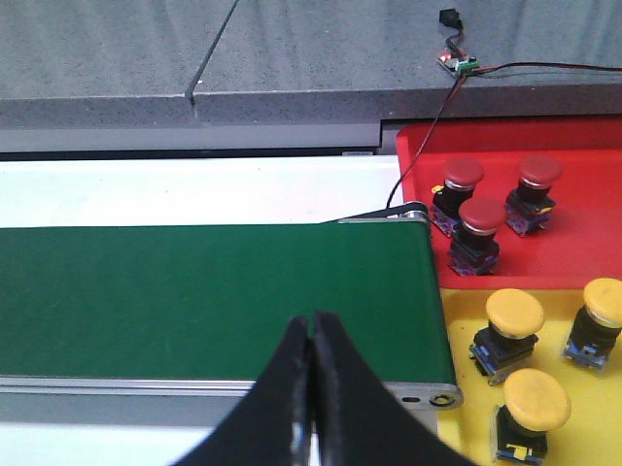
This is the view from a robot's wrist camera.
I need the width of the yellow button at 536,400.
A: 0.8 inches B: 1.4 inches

B

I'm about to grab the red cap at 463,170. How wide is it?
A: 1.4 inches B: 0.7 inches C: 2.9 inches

A

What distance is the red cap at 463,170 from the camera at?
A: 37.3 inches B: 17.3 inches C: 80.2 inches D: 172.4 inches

B

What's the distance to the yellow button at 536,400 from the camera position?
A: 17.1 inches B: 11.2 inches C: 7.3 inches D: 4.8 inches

B

